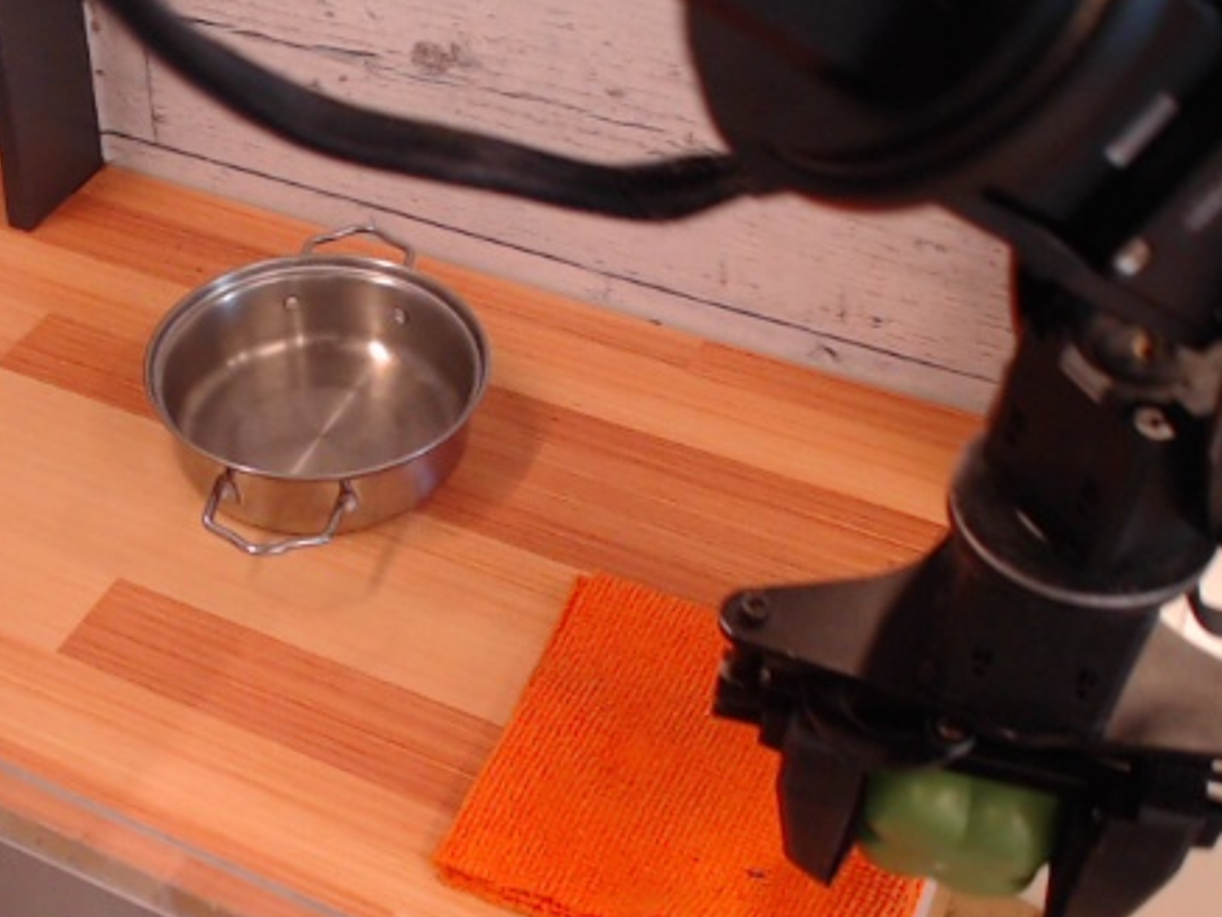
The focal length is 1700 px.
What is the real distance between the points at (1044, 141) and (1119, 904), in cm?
20.6
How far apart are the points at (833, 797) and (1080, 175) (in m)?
0.16
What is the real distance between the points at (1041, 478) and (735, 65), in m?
0.11
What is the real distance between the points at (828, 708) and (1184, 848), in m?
0.07
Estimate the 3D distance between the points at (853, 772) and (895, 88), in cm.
18.2
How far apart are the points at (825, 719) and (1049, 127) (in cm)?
17.3
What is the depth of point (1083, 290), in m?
0.19
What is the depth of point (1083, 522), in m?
0.25
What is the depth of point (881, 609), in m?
0.31
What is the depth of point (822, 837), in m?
0.33
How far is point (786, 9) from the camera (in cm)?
14.7
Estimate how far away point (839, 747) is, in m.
0.31
